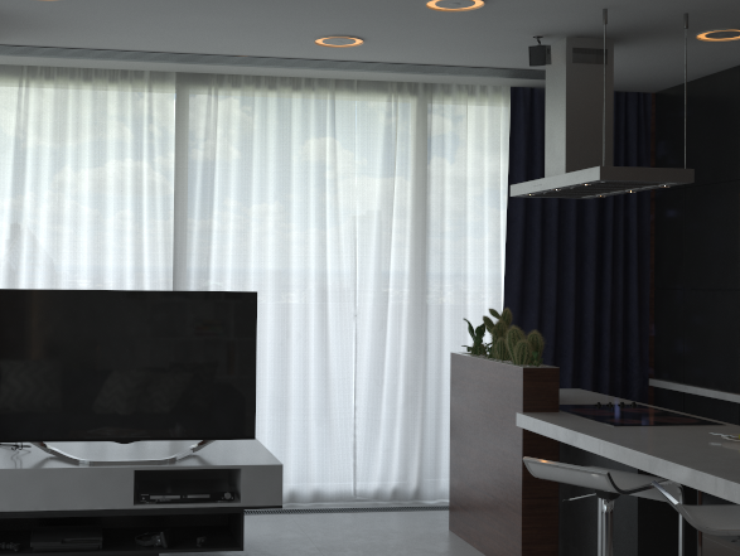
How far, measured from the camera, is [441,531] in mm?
6099

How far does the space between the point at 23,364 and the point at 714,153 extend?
397 cm

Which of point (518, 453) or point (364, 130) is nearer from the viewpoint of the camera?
point (518, 453)

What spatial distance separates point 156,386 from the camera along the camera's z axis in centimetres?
516

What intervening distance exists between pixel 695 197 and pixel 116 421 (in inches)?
142

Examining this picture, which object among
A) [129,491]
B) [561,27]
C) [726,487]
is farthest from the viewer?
[561,27]

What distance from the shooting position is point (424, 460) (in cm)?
688

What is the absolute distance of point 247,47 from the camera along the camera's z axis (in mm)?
5725

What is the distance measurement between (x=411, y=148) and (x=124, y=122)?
1760mm

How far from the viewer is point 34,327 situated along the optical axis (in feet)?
16.5

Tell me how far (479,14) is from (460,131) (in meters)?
1.87

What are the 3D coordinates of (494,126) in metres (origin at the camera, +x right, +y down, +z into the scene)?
(0.77, -0.94, 6.94)

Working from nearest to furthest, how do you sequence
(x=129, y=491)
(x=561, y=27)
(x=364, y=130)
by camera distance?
(x=129, y=491) < (x=561, y=27) < (x=364, y=130)

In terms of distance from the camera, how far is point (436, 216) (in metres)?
6.89

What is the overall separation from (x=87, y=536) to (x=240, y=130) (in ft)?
8.80

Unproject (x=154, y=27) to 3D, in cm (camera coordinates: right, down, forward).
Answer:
(-103, -120, 525)

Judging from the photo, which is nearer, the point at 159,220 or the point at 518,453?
the point at 518,453

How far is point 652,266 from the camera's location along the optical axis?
7.16m

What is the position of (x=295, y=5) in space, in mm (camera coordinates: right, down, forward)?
(-327, -1196, 4852)

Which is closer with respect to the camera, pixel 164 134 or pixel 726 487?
pixel 726 487

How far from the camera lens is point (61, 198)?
633 centimetres

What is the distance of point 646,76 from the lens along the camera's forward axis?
6.58 metres

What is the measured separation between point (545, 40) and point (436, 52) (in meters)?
0.59
